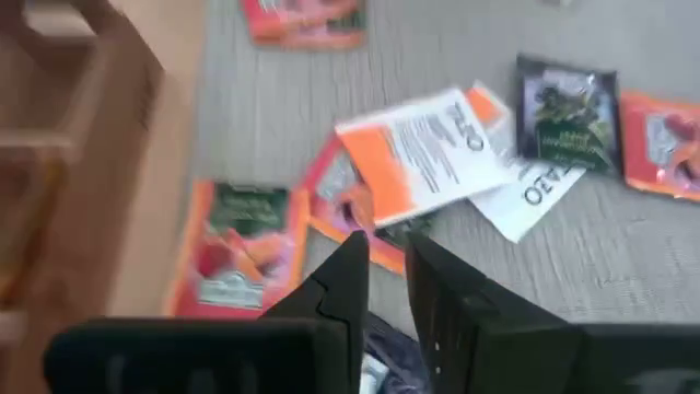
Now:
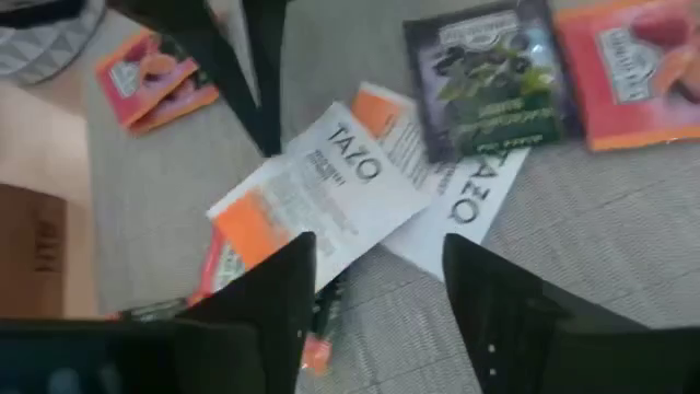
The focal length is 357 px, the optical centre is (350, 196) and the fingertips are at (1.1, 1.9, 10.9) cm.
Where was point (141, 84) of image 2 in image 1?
[283, 6]
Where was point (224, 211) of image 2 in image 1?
[352, 132]
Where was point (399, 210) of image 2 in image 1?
[490, 180]
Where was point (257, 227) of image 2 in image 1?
[383, 154]
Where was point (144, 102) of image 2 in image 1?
[282, 22]
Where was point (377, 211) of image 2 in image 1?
[474, 174]
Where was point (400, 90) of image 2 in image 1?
[504, 99]
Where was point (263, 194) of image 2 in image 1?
[390, 131]
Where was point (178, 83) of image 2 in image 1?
[318, 21]
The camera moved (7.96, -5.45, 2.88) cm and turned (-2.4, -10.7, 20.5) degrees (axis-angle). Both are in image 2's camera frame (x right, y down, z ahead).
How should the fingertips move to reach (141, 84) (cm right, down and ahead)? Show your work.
Same point in image 1: (283, 6)
Lens distortion: small
Corrected for the turn = (283, 6) rotated by (2.4, 10.7, -20.5) degrees = (285, 17)
Parallax in x = 285 − 141 = 144 px
Pixels from centre = 285 − 350 = -65 px
Depth = (focal length × move right − pixels from centre × move ahead) ÷ parallax = (357 × 7.96 − (-65) × 2.88) ÷ 144 = (2841.72 − (-187.2)) ÷ 144 = 3028.92 ÷ 144 = 21.0 cm
Right of the camera = (x − centre x) × depth ÷ focal length = (141 − 350) × 21.0 ÷ 357 = -12.3 cm
Down from the camera = (y − centre y) × depth ÷ focal length = (84 − 196) × 21.0 ÷ 357 = -6.6 cm
Offset = (right, down, depth) − fingertips = (-12.3, -6.6, 21.0) − (1.1, 1.9, 10.9) = (-13.4, -8.5, 10.1) cm
Between the fingers? no
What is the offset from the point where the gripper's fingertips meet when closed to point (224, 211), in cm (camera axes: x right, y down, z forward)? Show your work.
Same point in image 1: (352, 132)
Lens distortion: small
Corrected for the turn = (352, 132) rotated by (2.4, 10.7, -20.5) degrees = (392, 107)
Parallax in x = 392 − 224 = 168 px
Pixels from centre = 392 − 350 = 42 px
Depth = (focal length × move right − pixels from centre × move ahead) ÷ parallax = (357 × 7.96 − 42 × 2.88) ÷ 168 = (2841.72 − 120.96) ÷ 168 = 2720.76 ÷ 168 = 16.2 cm
Right of the camera = (x − centre x) × depth ÷ focal length = (224 − 350) × 16.2 ÷ 357 = -5.7 cm
Down from the camera = (y − centre y) × depth ÷ focal length = (211 − 196) × 16.2 ÷ 357 = 0.7 cm
Offset = (right, down, depth) − fingertips = (-5.7, 0.7, 16.2) − (1.1, 1.9, 10.9) = (-6.8, -1.2, 5.3) cm
Between the fingers? no
